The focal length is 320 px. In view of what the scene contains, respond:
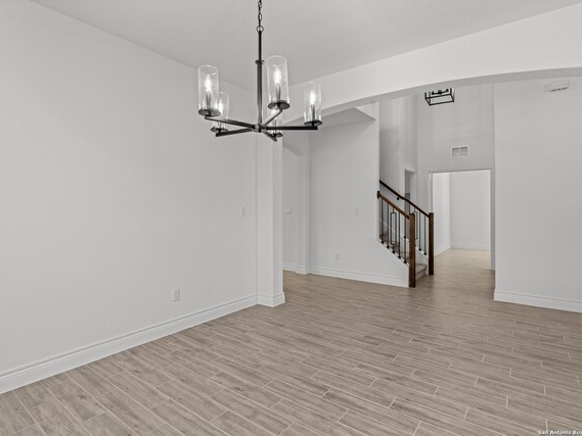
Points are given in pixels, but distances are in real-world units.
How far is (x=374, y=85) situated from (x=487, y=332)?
2.88m

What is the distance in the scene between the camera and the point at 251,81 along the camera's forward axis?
398cm

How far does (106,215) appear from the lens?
2.89m

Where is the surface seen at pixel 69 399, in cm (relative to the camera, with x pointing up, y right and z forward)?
(-125, -152, 224)

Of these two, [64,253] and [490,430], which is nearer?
[490,430]

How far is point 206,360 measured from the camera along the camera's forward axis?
2785 mm

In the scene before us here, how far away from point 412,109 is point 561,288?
505cm

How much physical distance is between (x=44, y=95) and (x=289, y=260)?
503 cm

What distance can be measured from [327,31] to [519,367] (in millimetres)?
3264

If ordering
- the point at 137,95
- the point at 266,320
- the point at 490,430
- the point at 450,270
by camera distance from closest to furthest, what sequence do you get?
1. the point at 490,430
2. the point at 137,95
3. the point at 266,320
4. the point at 450,270

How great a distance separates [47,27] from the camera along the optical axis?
253cm

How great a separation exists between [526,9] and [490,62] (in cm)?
41

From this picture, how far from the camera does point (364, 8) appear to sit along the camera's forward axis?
248 centimetres

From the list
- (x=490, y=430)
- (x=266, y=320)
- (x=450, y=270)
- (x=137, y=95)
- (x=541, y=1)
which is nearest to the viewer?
(x=490, y=430)

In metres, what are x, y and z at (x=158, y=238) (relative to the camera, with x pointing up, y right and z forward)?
(-0.21, -1.34, 3.28)

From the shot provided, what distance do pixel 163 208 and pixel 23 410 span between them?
72.8 inches

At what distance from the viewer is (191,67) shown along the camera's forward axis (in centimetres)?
361

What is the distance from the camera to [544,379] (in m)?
2.36

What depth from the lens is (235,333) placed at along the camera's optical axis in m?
3.40

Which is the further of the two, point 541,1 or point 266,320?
point 266,320

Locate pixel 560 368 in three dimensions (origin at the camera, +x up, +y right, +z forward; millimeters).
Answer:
(-1214, 2174, 2533)

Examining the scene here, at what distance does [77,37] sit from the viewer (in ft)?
8.86
